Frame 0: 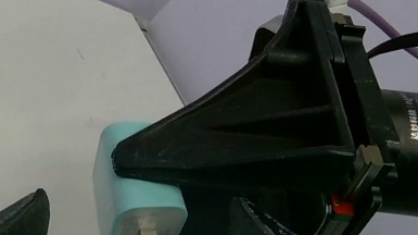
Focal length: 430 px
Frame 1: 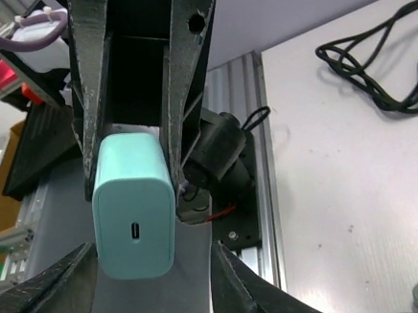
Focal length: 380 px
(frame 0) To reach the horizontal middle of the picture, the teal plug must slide right.
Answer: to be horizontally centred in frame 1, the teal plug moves right.
